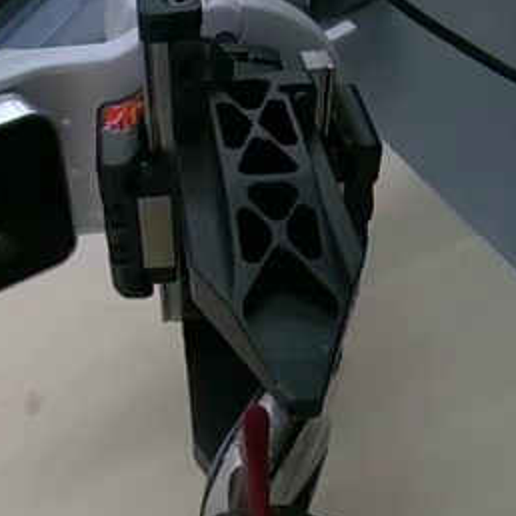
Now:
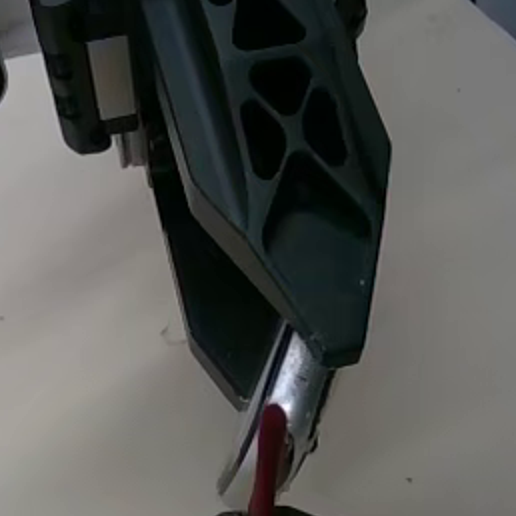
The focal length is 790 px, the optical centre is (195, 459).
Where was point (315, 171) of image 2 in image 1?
moved
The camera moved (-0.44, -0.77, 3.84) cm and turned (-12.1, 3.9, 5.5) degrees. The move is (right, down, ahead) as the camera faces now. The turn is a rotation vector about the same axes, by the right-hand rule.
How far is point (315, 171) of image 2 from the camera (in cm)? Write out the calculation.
Same point in image 1: it moved, so can't triangulate
Estimated depth ~ 10.3 cm
